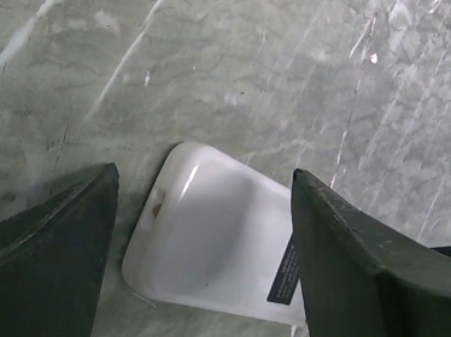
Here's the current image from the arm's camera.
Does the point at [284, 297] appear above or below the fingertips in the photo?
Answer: Below
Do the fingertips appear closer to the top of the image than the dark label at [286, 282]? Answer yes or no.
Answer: Yes
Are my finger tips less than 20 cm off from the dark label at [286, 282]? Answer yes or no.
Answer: Yes
